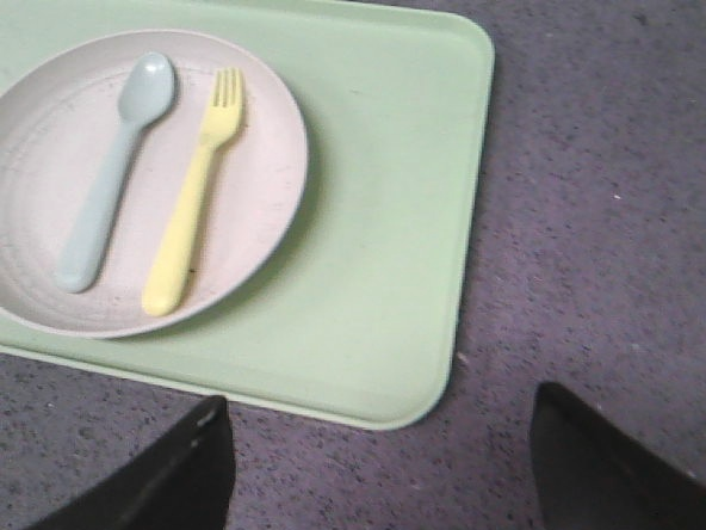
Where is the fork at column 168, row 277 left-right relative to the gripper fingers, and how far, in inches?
4.5 in to the left
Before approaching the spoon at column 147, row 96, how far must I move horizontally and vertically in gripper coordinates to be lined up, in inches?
5.8 in to the left; 1.8 in up
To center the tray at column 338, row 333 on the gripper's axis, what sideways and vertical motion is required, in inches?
1.0 in to the left; 2.6 in down
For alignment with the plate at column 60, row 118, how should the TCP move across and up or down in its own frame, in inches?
7.9 in to the left; 1.2 in up
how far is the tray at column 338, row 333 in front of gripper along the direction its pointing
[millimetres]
Approx. 178 mm
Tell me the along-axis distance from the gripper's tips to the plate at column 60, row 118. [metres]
Approx. 0.276 m
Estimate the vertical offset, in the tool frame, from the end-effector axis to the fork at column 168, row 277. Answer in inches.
1.6 in down
